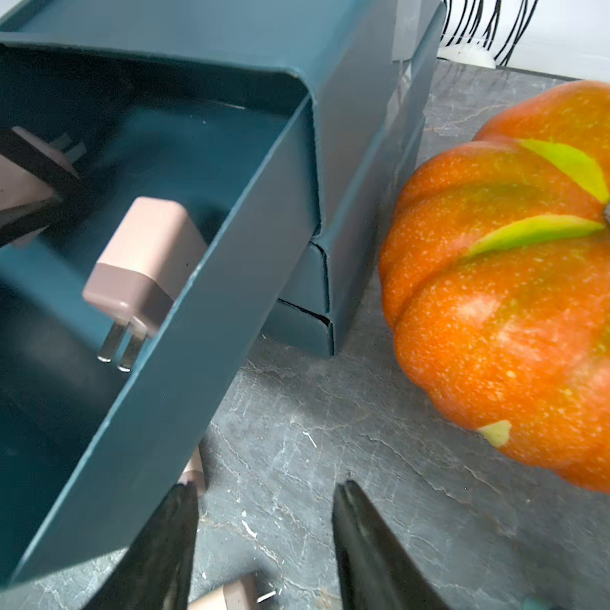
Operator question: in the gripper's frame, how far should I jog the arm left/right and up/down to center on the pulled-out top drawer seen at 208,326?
1.8 cm to the left / 3.4 cm up

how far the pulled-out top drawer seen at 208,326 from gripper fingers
4.9 cm

